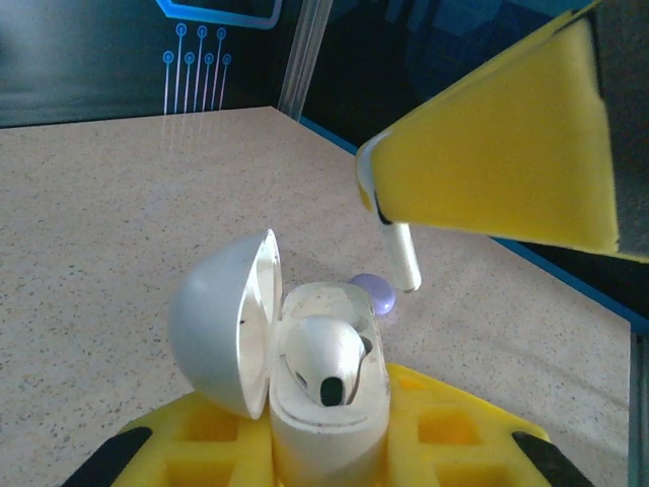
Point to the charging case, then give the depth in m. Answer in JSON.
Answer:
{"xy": [327, 421], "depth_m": 0.057}

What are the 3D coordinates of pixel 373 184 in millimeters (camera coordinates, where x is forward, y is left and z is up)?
(78, -10, 12)

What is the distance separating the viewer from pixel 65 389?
0.823 feet

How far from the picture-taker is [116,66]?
52.3 cm

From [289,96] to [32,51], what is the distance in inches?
17.56

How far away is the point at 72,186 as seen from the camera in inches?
16.22

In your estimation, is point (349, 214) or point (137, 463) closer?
point (137, 463)

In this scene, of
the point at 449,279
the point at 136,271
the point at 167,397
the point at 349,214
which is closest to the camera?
the point at 167,397

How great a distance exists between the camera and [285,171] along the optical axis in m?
0.58

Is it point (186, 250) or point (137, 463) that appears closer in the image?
point (137, 463)

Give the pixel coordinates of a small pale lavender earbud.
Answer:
[374, 293]

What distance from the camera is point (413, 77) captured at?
670 mm

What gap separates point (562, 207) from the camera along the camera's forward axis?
61 millimetres

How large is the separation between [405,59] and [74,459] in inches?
26.91

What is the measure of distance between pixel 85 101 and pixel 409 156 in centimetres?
58.2

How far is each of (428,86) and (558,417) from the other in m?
0.52

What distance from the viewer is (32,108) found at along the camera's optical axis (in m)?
0.47

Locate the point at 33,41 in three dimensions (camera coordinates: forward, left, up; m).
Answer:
(0.440, 0.327, 0.227)

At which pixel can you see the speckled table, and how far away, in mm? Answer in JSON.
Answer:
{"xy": [122, 203], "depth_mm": 414}

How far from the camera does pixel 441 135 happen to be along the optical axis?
2.63 inches
